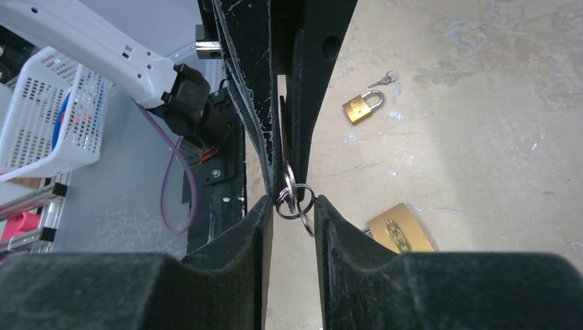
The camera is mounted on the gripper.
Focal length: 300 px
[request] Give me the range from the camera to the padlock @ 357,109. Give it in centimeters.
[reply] approx. 43.2 cm
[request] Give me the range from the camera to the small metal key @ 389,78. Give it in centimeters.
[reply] approx. 43.7 cm
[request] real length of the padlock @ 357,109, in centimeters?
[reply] approx. 6.0 cm
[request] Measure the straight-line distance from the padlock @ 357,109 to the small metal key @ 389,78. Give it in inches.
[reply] approx. 2.7 in
